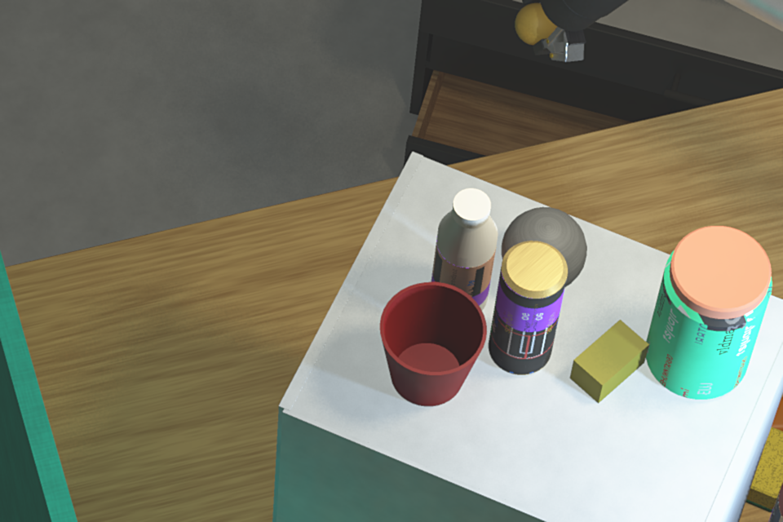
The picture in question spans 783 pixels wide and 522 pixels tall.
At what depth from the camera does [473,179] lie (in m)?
2.70

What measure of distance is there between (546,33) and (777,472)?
0.51 metres

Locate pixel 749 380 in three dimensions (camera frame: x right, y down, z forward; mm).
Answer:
(297, 99, 2613)

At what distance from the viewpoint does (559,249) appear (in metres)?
2.59

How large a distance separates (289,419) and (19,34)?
185.0cm

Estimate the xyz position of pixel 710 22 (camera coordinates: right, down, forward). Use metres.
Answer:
(0.400, -0.299, 3.952)

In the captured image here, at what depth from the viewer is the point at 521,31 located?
10.381 feet

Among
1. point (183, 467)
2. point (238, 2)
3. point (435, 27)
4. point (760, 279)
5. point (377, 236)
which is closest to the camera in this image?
point (760, 279)

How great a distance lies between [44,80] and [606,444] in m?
1.87

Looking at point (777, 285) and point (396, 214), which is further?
point (777, 285)

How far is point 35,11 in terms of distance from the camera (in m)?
4.34

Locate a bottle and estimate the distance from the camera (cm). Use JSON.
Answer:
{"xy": [466, 245], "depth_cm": 253.4}

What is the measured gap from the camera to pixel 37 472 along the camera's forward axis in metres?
2.59

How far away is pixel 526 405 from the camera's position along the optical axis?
2589mm

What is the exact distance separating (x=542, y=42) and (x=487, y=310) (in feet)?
1.91

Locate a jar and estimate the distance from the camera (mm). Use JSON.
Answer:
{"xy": [709, 312], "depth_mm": 2482}

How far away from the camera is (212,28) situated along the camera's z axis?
434.8cm

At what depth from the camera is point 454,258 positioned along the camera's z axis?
2.55 m

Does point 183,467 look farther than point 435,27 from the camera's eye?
No
